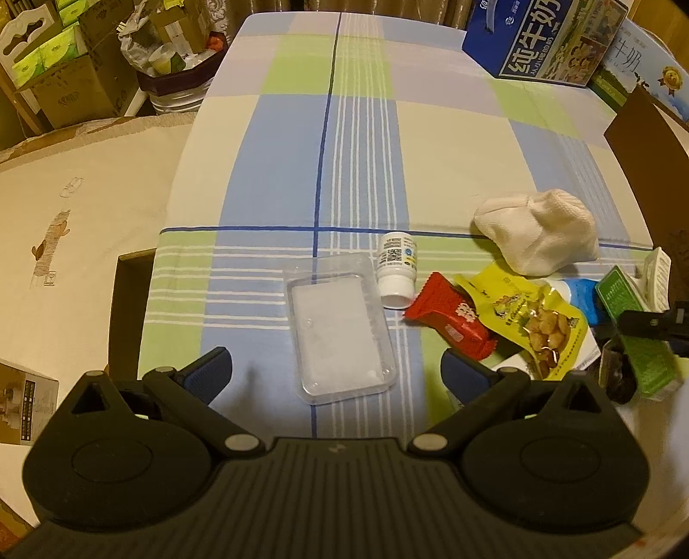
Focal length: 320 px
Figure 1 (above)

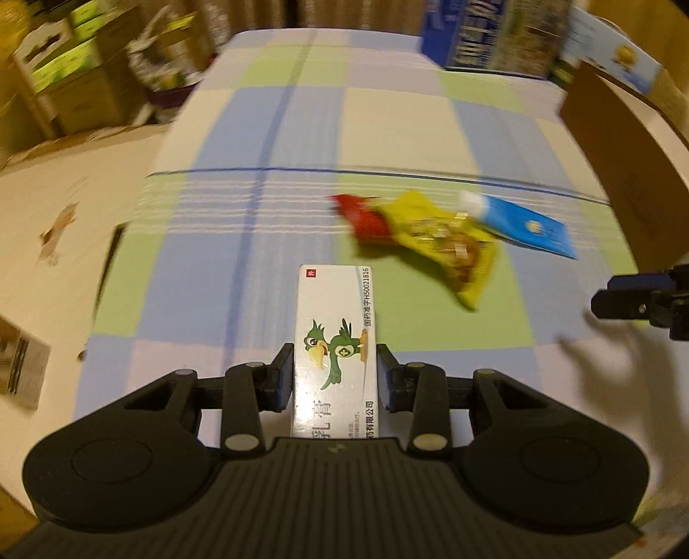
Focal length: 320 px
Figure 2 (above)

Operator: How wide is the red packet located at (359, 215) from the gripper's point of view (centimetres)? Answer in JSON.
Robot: {"result_cm": 2.2}
